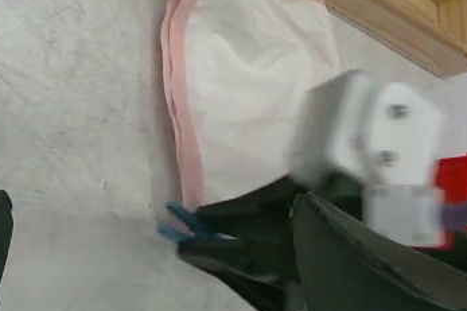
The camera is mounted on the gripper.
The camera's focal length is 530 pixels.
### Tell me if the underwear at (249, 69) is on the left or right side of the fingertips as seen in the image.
Right

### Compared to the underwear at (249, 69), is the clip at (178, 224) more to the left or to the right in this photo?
Left

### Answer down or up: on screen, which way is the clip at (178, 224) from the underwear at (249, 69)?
Down

